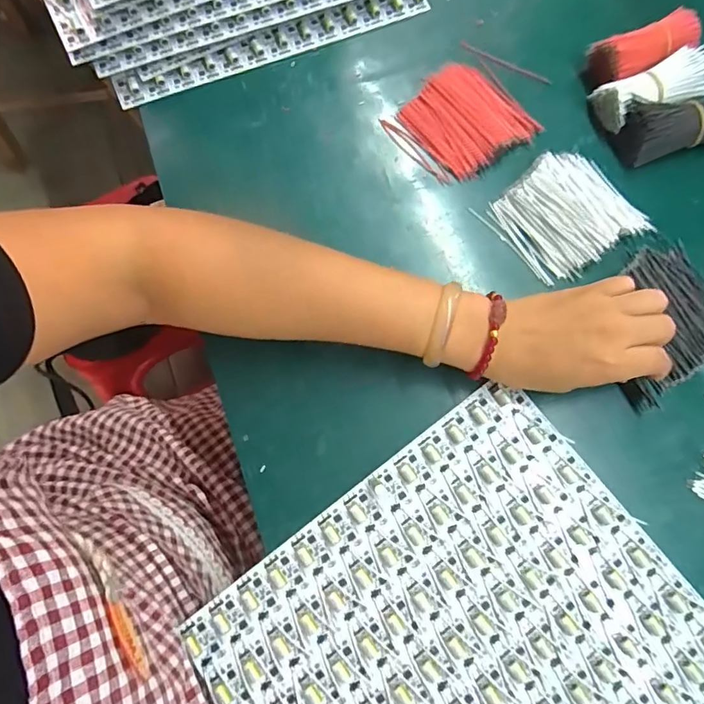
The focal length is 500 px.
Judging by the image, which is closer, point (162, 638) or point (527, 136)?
point (162, 638)

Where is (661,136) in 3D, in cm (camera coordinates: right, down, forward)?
(24.4, -16.9, 39.5)

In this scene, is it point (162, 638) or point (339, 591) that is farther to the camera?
point (339, 591)

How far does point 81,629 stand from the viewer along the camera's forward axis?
20.9cm

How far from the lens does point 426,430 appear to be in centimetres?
36.2

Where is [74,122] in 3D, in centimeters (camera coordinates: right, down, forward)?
(-60.5, -49.7, 109.5)

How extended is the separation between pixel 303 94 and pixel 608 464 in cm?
39.0

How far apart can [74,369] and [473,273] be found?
0.609m

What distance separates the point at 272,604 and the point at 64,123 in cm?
115.9

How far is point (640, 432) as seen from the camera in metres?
0.364

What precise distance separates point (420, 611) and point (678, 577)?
17.8cm

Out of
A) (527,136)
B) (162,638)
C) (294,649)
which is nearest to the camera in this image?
(162,638)

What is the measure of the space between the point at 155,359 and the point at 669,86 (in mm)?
702

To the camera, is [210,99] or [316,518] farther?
[210,99]

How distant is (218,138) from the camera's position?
429 mm

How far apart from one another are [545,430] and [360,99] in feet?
1.040

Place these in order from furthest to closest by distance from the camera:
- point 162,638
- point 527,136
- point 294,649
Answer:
point 527,136, point 294,649, point 162,638

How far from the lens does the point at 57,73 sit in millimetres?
1062

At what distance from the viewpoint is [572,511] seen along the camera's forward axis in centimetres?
34.6

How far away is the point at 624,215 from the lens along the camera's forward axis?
39.8 centimetres

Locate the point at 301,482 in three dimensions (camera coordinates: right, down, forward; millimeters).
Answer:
(-36, 93, 349)

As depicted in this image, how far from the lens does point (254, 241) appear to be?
0.305m

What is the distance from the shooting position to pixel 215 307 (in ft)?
1.005
